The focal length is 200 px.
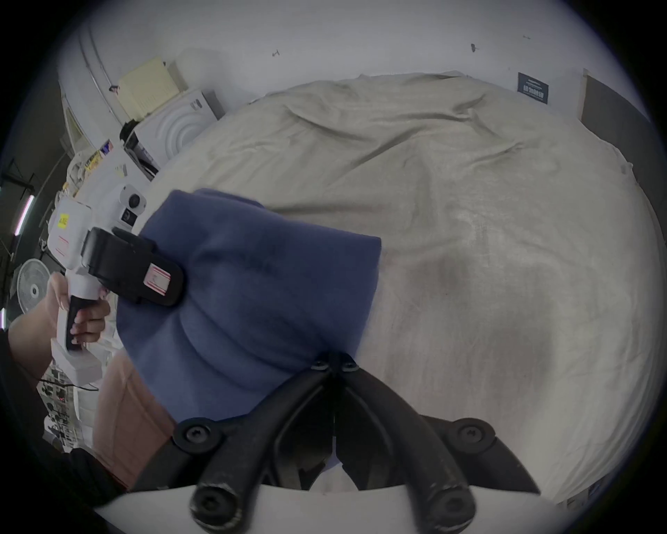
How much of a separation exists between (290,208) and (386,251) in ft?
0.339

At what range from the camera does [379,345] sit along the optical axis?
11.5 centimetres

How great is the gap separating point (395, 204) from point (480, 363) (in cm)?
13.5

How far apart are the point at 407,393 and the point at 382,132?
27.2 centimetres

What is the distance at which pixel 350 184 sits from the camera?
177mm

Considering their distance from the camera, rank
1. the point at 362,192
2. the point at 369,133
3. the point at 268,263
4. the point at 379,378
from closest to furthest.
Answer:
the point at 379,378 < the point at 268,263 < the point at 362,192 < the point at 369,133

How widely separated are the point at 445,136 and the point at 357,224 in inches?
6.94

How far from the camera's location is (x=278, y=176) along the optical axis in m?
0.222

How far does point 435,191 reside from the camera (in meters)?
0.152

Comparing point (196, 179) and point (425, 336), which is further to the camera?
point (196, 179)

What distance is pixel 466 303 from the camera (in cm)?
11.0

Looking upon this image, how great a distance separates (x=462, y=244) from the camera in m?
0.127

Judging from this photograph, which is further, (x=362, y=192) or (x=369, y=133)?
(x=369, y=133)

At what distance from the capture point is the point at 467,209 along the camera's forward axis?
0.452 feet

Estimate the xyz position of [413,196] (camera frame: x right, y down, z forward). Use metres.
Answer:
(0.069, -0.061, 0.155)

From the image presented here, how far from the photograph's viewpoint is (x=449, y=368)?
3.79 inches

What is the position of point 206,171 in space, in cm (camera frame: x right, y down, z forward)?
(-26.6, -20.0, 32.7)

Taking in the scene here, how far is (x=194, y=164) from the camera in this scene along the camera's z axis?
15.87 inches

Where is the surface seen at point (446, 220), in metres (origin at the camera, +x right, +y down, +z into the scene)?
(0.090, -0.037, 0.138)

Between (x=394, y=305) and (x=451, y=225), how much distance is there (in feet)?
0.261

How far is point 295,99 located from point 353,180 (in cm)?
51.8

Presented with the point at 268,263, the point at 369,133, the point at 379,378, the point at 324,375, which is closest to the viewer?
the point at 324,375

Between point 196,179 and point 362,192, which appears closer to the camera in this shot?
point 362,192
